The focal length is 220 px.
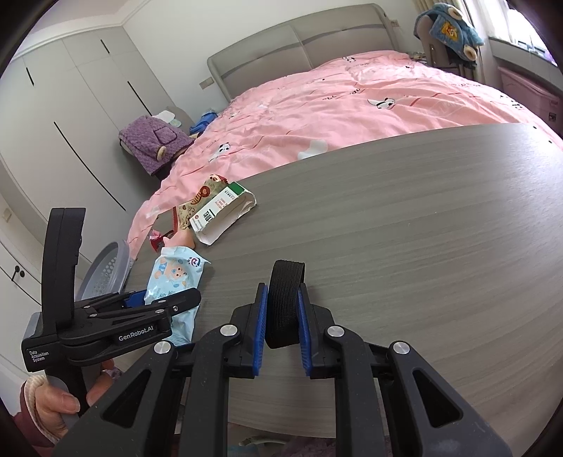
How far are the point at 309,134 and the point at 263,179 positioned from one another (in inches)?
9.85

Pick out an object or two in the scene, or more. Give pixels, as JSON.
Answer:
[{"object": "black elastic band", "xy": [284, 302]}]

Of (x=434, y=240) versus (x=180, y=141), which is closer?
(x=434, y=240)

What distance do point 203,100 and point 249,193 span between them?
8.187 ft

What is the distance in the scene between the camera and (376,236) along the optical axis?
169mm

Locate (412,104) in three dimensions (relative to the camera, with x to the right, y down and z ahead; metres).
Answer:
(0.330, -0.332, 0.400)

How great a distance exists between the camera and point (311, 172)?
266mm

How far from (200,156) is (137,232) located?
41.5 cm

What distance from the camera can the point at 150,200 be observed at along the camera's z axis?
78.8 centimetres

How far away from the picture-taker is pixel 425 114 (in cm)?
35.5

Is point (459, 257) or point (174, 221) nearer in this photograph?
point (459, 257)

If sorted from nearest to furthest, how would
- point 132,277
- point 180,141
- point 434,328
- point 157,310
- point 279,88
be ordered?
point 434,328 → point 157,310 → point 132,277 → point 279,88 → point 180,141

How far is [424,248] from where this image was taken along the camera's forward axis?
14.2cm

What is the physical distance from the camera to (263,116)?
2.819 feet

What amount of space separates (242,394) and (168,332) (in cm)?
7.1

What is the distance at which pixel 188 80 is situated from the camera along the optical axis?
1.842 meters

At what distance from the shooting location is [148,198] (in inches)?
61.81

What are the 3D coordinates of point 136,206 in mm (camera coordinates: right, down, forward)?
(-1174, -235, 1445)
